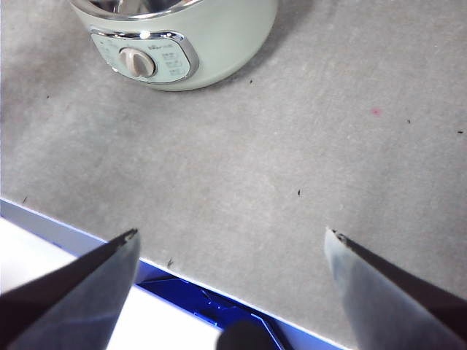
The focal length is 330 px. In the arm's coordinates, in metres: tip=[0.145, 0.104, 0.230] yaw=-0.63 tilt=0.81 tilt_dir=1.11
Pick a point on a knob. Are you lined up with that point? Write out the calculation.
Knob: pixel (139, 62)
Where the gripper would land if lowered straight down: (273, 289)
Gap right in the image ~ -0.131 m
Gap up in the image ~ 0.224 m
Image right, in the arm's axes = (cos(yaw), sin(yaw)) = (cos(-0.63), sin(-0.63)) = (0.808, -0.589)
Image up, in the arm's axes = (-sin(yaw), cos(yaw)) = (0.589, 0.808)
Move = gap right * image right + gap up * image up = -0.131 * (0.808, -0.589) + 0.224 * (0.589, 0.808) = (0.026, 0.258) m
Target = tip + move = (0.145, 0.104) + (0.026, 0.258) = (0.171, 0.362) m
Distance to move = sqrt(0.026**2 + 0.258**2) = 0.259 m
Lined up (within 0.02 m)? 0.259 >= 0.02, so no
